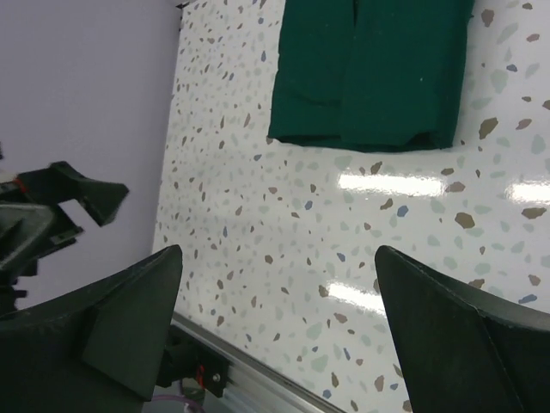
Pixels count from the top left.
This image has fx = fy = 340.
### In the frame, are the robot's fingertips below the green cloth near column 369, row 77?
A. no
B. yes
B

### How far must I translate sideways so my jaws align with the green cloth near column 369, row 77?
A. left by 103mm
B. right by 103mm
B

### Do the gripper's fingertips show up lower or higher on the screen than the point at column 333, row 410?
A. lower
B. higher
B

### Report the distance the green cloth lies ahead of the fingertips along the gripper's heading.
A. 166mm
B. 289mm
B

